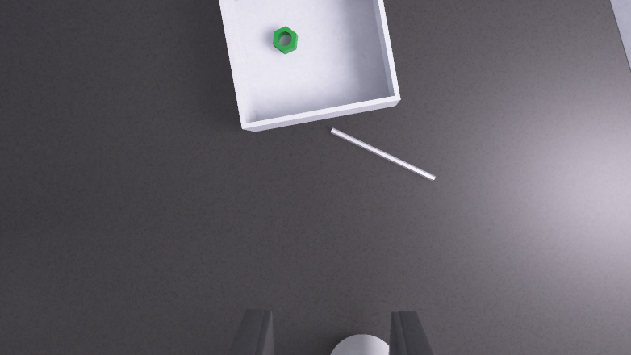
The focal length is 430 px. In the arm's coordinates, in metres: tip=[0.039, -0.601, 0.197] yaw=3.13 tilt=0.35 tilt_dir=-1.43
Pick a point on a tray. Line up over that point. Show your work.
Tray: at (325, 51)
Going straight down, the gripper lands at: (346, 222)
Gap right in the picture ~ -0.017 m
Gap up in the picture ~ 0.124 m
Picture right, in the arm's axes = (cos(yaw), sin(yaw)) = (cos(3.13), sin(3.13)) = (-1.000, 0.012)
Picture up, in the arm's axes = (-sin(yaw), cos(yaw)) = (-0.012, -1.000)
Move = gap right * picture right + gap up * picture up = -0.017 * (-1.000, 0.012) + 0.124 * (-0.012, -1.000) = (0.016, -0.124) m
Target = tip + move = (0.039, -0.601) + (0.016, -0.124) = (0.055, -0.725) m
Distance to move = sqrt(0.016**2 + (-0.124)**2) = 0.125 m
Lined up already (within 0.02 m)? 0.125 >= 0.02, so no
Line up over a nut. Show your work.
Nut: at (282, 33)
Going straight down, the gripper lands at: (346, 222)
Gap right in the picture ~ -0.048 m
Gap up in the picture ~ 0.135 m
Picture right, in the arm's axes = (cos(yaw), sin(yaw)) = (cos(3.13), sin(3.13)) = (-1.000, 0.012)
Picture up, in the arm's axes = (-sin(yaw), cos(yaw)) = (-0.012, -1.000)
Move = gap right * picture right + gap up * picture up = -0.048 * (-1.000, 0.012) + 0.135 * (-0.012, -1.000) = (0.046, -0.136) m
Target = tip + move = (0.039, -0.601) + (0.046, -0.136) = (0.085, -0.737) m
Distance to move = sqrt(0.046**2 + (-0.136)**2) = 0.144 m
Lined up already (within 0.02 m)? 0.144 >= 0.02, so no
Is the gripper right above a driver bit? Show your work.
Driver bit: at (382, 154)
Going straight down, the gripper lands at: (346, 222)
Gap right in the picture ~ 0.025 m
Gap up in the picture ~ 0.049 m
Picture right, in the arm's axes = (cos(yaw), sin(yaw)) = (cos(3.13), sin(3.13)) = (-1.000, 0.012)
Picture up, in the arm's axes = (-sin(yaw), cos(yaw)) = (-0.012, -1.000)
Move = gap right * picture right + gap up * picture up = 0.025 * (-1.000, 0.012) + 0.049 * (-0.012, -1.000) = (-0.026, -0.049) m
Target = tip + move = (0.039, -0.601) + (-0.026, -0.049) = (0.013, -0.650) m
Distance to move = sqrt((-0.026)**2 + (-0.049)**2) = 0.055 m
Lined up (within 0.02 m)? 0.055 >= 0.02, so no
